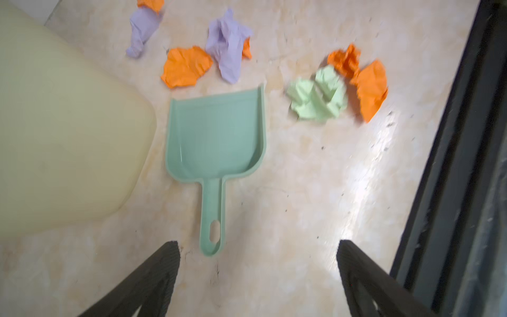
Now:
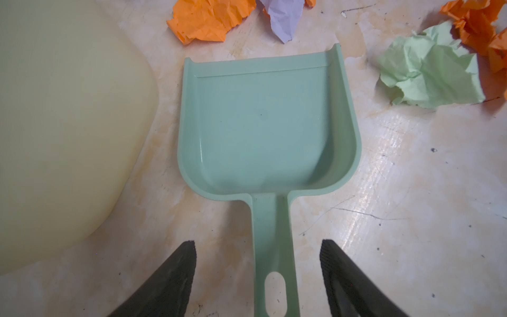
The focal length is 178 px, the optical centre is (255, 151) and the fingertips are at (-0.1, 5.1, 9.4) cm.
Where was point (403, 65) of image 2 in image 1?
[299, 96]
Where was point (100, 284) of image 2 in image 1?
[125, 238]
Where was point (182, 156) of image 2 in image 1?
[168, 159]
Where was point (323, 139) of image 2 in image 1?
[254, 144]
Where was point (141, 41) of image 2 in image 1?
[144, 88]
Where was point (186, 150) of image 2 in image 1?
[171, 155]
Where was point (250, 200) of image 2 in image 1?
[202, 181]
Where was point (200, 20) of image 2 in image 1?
[180, 72]
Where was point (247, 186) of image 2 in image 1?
[209, 175]
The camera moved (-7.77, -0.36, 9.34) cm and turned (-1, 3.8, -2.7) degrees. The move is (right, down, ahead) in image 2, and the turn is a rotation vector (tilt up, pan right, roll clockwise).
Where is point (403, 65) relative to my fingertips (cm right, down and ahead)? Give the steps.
In image 1: (299, 96)
Lens distortion: small
Without the rotation = (299, 96) rotated by (1, -3.8, 2.7) degrees = (289, 95)
Parallax in x = 289 - 403 = -114 px
Pixels from centre = 289 - 255 = 34 px
Depth = (focal length × move right - pixels from centre × move ahead) / parallax = (178 × (-7.77) - 34 × 9.34) / (-114) = (-1383.06 - 317.56) / (-114) = -1700.62 / (-114) = 14.9 cm
Right of the camera ≈ 12.5 cm
Down from the camera ≈ -6.7 cm
From the fingertips = (right, down, depth) - fingertips = (12.5, -6.7, 14.9) - (-0.1, 5.1, 9.4) = (12.6, -11.8, 5.5) cm
Between the fingers? no
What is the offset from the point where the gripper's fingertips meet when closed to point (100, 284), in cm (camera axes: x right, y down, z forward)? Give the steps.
In image 1: (125, 238)
Lens distortion: small
Without the rotation = (125, 238) rotated by (1, -3.8, 2.7) degrees = (103, 232)
Parallax in y = 232 - 284 = -52 px
Pixels from centre = 232 - 151 = 81 px
Depth = (focal length × move down - pixels from centre × move ahead) / parallax = (178 × (-0.36) - 81 × 9.34) / (-52) = (-64.08 - 756.54) / (-52) = -820.62 / (-52) = 15.8 cm
Right of the camera ≈ -13.9 cm
Down from the camera ≈ 11.1 cm
From the fingertips = (right, down, depth) - fingertips = (-13.9, 11.1, 15.8) - (-0.1, 5.1, 9.4) = (-13.8, 6.0, 6.4) cm
Between the fingers? no
